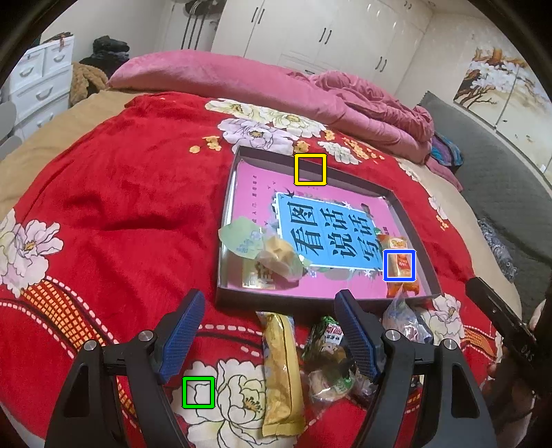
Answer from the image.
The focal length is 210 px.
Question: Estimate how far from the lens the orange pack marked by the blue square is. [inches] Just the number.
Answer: 9.5

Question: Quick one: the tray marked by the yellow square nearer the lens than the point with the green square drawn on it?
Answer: no

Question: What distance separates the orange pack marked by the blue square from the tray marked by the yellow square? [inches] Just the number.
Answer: 8.0

